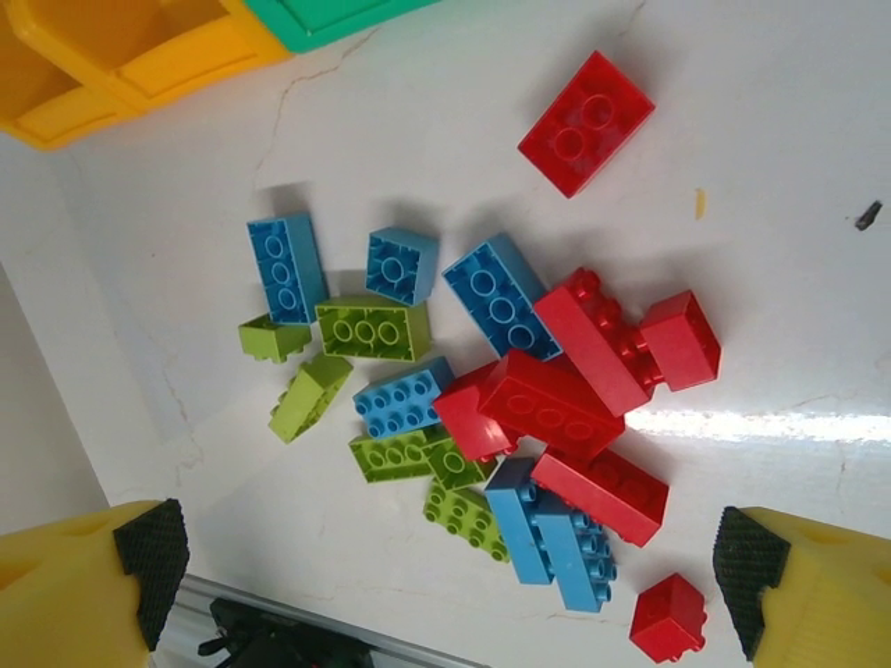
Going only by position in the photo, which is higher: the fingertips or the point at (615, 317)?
the point at (615, 317)

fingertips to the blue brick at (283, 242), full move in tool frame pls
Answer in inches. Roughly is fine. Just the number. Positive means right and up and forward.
(-4, -1, 9)

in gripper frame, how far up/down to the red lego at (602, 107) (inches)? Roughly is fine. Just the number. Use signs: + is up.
2

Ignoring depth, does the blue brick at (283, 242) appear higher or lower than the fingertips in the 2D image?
higher

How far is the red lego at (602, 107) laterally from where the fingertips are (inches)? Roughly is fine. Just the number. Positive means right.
2

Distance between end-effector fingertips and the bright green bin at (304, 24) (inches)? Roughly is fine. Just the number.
9

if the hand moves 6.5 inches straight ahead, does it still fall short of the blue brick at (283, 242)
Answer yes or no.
yes

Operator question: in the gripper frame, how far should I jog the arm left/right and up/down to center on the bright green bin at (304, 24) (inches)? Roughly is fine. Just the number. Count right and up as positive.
(-3, 3)

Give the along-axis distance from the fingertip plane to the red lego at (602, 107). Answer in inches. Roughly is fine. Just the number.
6

